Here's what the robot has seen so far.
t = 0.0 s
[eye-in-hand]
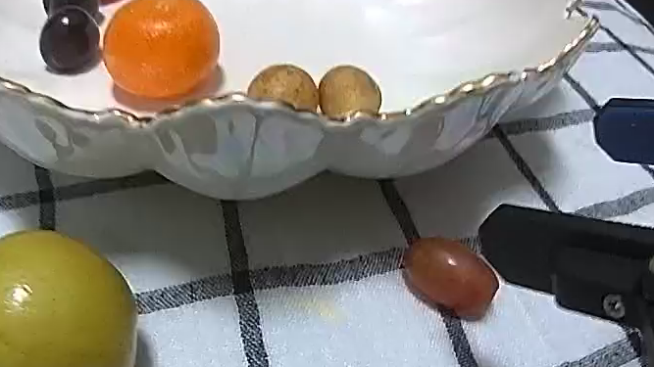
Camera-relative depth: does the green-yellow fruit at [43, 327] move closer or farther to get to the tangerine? farther
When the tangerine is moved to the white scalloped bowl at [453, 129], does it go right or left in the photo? right
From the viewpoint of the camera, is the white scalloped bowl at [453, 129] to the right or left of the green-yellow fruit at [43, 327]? right
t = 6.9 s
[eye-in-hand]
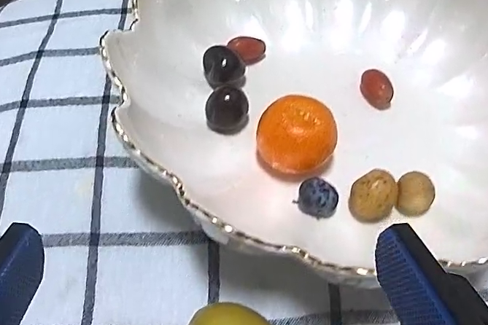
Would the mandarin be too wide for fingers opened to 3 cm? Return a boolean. True
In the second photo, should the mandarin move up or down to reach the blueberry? down
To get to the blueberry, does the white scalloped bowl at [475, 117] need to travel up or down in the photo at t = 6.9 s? down
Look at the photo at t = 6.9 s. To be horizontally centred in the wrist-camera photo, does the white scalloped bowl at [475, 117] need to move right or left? left
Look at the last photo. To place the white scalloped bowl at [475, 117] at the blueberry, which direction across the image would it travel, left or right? left
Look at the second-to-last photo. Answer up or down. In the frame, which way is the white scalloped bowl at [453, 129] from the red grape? up
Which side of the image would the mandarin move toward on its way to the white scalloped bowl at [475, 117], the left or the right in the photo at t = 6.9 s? right
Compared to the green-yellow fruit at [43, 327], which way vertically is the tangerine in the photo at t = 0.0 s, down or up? up
